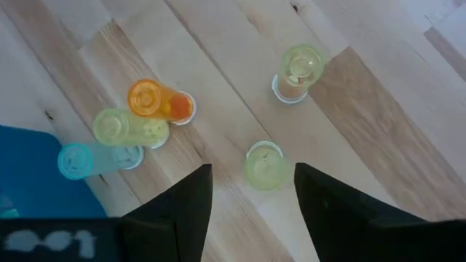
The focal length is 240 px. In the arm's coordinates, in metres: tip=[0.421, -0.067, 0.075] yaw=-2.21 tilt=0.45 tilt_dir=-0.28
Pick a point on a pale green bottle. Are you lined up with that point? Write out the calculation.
Pale green bottle: pixel (263, 167)
Spot straight below the gripper: (259, 170)
Error right in the picture ≈ 0.002 m
Error up in the picture ≈ 0.002 m
Picture right, in the arm's axes = (cos(yaw), sin(yaw)) = (cos(-2.21), sin(-2.21)) = (-0.597, -0.803)
Picture up, in the arm's axes = (-sin(yaw), cos(yaw)) = (0.803, -0.597)
Move = error right × picture right + error up × picture up = 0.002 × (-0.597, -0.803) + 0.002 × (0.803, -0.597) = (0.000, -0.003) m
New position = tip + move = (0.421, -0.067) + (0.000, -0.003) = (0.421, -0.070) m
Distance to move = √(0.000² + (-0.003)²) = 0.003 m
Lined up (within 0.02 m)? 0.003 < 0.02, so yes
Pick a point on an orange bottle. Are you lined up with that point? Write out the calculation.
Orange bottle: pixel (157, 101)
Spot straight below the gripper: (259, 170)
Error right in the picture ≈ -0.057 m
Error up in the picture ≈ 0.038 m
Picture right, in the arm's axes = (cos(yaw), sin(yaw)) = (cos(-2.21), sin(-2.21)) = (-0.597, -0.803)
Picture up, in the arm's axes = (-sin(yaw), cos(yaw)) = (0.803, -0.597)
Move = error right × picture right + error up × picture up = -0.057 × (-0.597, -0.803) + 0.038 × (0.803, -0.597) = (0.065, 0.023) m
New position = tip + move = (0.421, -0.067) + (0.065, 0.023) = (0.486, -0.044) m
Distance to move = √(0.065² + 0.023²) = 0.069 m
Lined up (within 0.02 m)? 0.069 ≥ 0.02, so no
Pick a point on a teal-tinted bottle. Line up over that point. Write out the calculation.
Teal-tinted bottle: pixel (92, 158)
Spot straight below the gripper: (259, 170)
Error right in the picture ≈ -0.102 m
Error up in the picture ≈ 0.006 m
Picture right, in the arm's axes = (cos(yaw), sin(yaw)) = (cos(-2.21), sin(-2.21)) = (-0.597, -0.803)
Picture up, in the arm's axes = (-sin(yaw), cos(yaw)) = (0.803, -0.597)
Move = error right × picture right + error up × picture up = -0.102 × (-0.597, -0.803) + 0.006 × (0.803, -0.597) = (0.066, 0.078) m
New position = tip + move = (0.421, -0.067) + (0.066, 0.078) = (0.487, 0.011) m
Distance to move = √(0.066² + 0.078²) = 0.102 m
Lined up to begin with (within 0.02 m)? 0.102 ≥ 0.02, so no
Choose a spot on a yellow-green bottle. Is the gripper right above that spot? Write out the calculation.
Yellow-green bottle: pixel (128, 127)
Spot straight below the gripper: (259, 170)
Error right in the picture ≈ -0.076 m
Error up in the picture ≈ 0.024 m
Picture right, in the arm's axes = (cos(yaw), sin(yaw)) = (cos(-2.21), sin(-2.21)) = (-0.597, -0.803)
Picture up, in the arm's axes = (-sin(yaw), cos(yaw)) = (0.803, -0.597)
Move = error right × picture right + error up × picture up = -0.076 × (-0.597, -0.803) + 0.024 × (0.803, -0.597) = (0.065, 0.047) m
New position = tip + move = (0.421, -0.067) + (0.065, 0.047) = (0.486, -0.020) m
Distance to move = √(0.065² + 0.047²) = 0.080 m
Lined up (within 0.02 m)? 0.080 ≥ 0.02, so no
